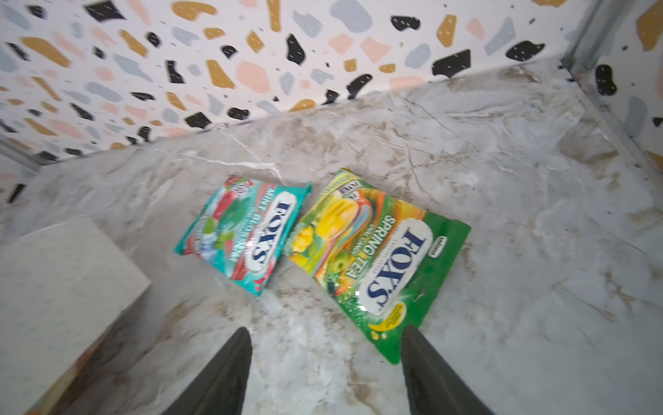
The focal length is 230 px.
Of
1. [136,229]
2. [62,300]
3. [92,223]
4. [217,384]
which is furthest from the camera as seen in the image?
[136,229]

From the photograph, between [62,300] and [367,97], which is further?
[367,97]

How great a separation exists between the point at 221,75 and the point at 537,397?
0.553m

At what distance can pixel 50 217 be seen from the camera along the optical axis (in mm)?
477

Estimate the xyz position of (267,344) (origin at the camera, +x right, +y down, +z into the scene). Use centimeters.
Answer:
(-6.1, 13.3, 24.0)

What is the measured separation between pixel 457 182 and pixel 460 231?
7.6 cm

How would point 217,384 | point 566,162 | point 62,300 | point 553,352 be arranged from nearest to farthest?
point 217,384
point 553,352
point 62,300
point 566,162

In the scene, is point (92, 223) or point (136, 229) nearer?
point (92, 223)

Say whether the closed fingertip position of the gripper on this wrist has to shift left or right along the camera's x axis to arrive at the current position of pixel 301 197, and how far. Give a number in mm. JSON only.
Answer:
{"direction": "left", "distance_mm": 29}

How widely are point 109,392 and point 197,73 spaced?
44.9cm

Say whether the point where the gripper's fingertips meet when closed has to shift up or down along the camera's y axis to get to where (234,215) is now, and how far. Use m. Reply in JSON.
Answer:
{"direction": "up", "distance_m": 0.040}

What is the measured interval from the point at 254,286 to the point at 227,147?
0.279 m

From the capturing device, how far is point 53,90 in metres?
0.465

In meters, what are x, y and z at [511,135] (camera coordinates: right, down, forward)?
(0.228, -0.082, 0.284)

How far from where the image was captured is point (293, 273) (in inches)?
10.71

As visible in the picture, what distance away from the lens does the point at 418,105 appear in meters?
0.353

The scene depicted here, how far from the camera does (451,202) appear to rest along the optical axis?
0.262 meters

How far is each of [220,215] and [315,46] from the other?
0.931 ft

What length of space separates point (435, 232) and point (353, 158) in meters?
0.156

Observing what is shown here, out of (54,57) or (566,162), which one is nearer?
(566,162)

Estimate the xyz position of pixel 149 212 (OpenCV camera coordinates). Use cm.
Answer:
(-30.6, 1.0, 40.0)

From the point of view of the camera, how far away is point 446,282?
8.84 inches

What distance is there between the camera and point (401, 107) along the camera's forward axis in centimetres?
36.0

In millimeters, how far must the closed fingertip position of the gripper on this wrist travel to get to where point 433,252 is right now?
162

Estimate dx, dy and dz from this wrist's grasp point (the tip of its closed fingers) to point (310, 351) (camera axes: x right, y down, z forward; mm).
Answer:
(-14, 82, 131)

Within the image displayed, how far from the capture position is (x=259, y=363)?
232mm

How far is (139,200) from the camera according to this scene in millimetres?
424
